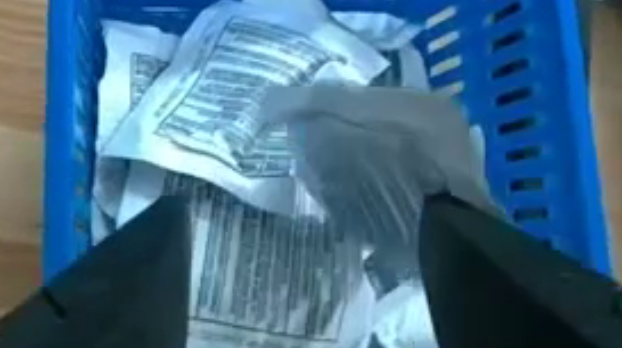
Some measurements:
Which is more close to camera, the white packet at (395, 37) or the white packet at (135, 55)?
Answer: the white packet at (135, 55)
